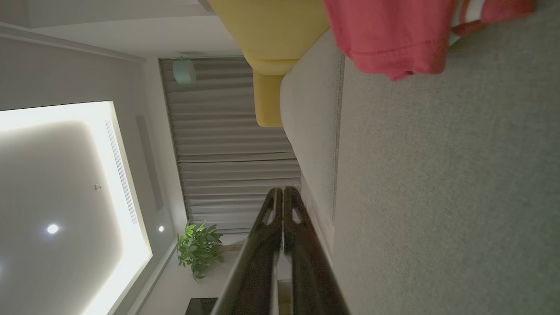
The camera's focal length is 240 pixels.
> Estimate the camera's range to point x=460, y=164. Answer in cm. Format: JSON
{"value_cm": 13.9}
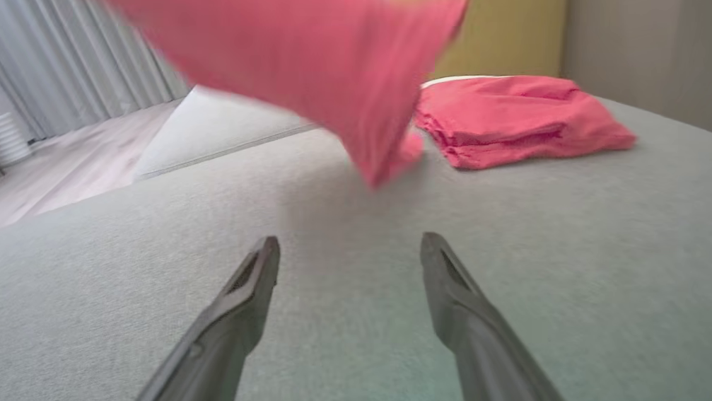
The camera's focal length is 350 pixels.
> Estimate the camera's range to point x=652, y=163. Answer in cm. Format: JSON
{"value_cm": 27.5}
